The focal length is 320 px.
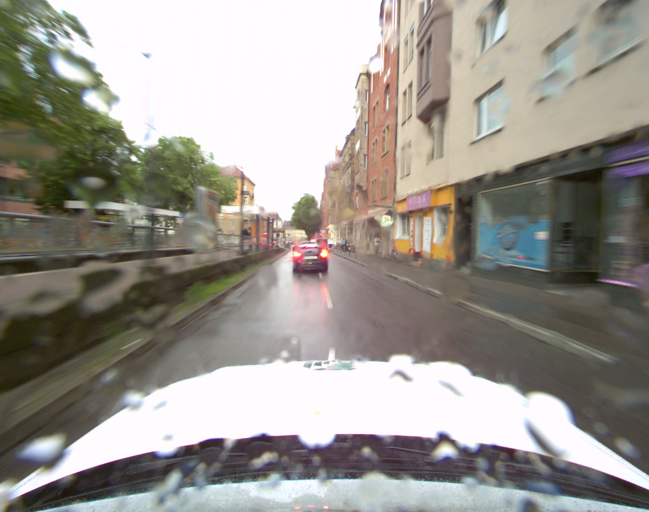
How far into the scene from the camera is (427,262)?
1566cm

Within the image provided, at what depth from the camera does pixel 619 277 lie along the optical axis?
20.8ft

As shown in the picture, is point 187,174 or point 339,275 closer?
point 339,275

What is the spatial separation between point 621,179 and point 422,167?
1096 centimetres

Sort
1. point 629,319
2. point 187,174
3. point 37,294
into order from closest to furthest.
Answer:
1. point 37,294
2. point 629,319
3. point 187,174

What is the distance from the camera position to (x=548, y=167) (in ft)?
26.1

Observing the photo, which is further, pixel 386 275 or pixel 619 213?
pixel 386 275

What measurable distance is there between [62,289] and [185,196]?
4307 cm

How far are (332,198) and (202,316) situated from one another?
2231 inches

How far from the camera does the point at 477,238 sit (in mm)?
11310

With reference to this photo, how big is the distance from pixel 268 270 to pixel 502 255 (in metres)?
11.5

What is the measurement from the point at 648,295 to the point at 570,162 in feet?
10.8

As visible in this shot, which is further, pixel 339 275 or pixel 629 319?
pixel 339 275

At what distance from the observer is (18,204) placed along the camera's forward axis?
32102 millimetres

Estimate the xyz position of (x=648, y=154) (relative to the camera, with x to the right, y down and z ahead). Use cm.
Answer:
(584, -181, 566)

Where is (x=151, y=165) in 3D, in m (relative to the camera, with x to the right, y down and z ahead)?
(-3.18, -1.65, 5.81)

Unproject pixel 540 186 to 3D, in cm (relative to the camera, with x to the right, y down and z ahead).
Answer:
(613, -196, 898)

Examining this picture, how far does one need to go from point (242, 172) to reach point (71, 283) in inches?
398

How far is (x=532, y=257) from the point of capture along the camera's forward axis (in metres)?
8.63

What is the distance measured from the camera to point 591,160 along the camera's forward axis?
22.2 ft

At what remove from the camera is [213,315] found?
23.1 ft

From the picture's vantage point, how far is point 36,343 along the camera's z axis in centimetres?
319

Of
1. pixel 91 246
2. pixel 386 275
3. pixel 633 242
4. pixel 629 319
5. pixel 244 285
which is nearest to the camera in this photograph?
pixel 629 319
